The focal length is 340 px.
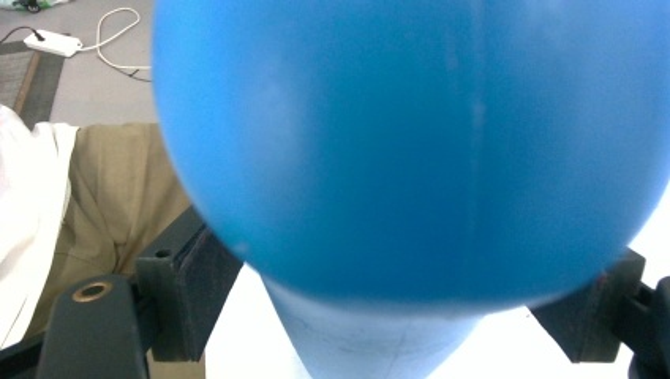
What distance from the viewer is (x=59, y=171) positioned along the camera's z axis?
29.7cm

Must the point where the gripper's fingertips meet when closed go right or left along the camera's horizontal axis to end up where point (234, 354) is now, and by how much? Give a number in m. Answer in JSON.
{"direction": "left", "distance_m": 0.057}

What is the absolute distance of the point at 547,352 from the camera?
0.527 ft

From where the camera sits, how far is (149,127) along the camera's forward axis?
1.214ft

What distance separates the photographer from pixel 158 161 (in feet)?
1.164

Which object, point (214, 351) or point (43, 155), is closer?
point (214, 351)

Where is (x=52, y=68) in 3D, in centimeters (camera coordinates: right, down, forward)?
(-107.8, -45.8, 130.2)

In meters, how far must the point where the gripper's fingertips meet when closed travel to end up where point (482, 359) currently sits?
0.106

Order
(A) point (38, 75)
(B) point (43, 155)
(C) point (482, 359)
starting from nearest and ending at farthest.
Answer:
(C) point (482, 359), (B) point (43, 155), (A) point (38, 75)

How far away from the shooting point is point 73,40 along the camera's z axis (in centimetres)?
138.5

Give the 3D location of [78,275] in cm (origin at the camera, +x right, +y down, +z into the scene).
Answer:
(-20.9, 7.1, 27.7)

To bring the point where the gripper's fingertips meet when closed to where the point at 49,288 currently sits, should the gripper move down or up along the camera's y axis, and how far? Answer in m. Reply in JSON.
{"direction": "down", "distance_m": 0.068}

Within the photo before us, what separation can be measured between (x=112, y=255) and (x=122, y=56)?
134.2cm

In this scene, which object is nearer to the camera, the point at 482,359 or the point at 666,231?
the point at 482,359

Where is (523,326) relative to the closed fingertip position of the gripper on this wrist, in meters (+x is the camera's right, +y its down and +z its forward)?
(0.084, 0.061, 0.055)

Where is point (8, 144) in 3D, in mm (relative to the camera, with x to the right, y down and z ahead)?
(-301, -41, 315)

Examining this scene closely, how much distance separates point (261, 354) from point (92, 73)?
1.527m

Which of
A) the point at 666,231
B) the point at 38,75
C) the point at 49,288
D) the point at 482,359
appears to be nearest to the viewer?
the point at 482,359

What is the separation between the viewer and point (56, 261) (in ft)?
0.867

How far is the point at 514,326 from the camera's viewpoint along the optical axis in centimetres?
16.8

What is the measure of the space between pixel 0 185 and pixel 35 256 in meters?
0.080

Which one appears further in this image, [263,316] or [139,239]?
[139,239]

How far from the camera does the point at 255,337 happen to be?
168mm

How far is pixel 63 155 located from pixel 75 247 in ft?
0.292

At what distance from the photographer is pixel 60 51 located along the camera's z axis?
1.348m

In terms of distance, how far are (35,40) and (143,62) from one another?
481 millimetres
